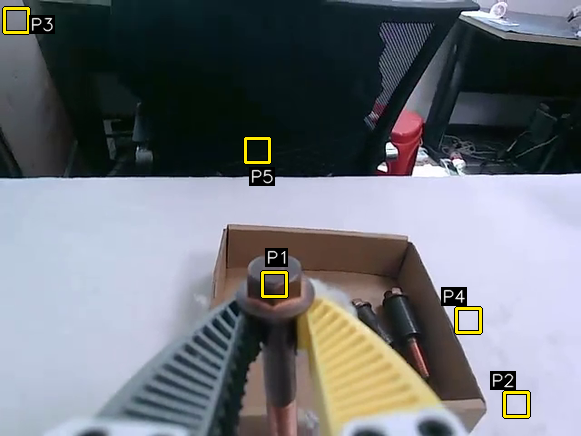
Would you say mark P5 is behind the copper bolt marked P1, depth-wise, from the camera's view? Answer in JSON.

{"answer": true}

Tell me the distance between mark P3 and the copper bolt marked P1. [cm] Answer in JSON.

{"answer_cm": 135.0}

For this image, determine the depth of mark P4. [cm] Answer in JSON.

{"answer_cm": 34.4}

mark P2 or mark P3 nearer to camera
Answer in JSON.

{"answer": "mark P2"}

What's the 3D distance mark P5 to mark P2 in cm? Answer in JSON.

{"answer_cm": 57.6}

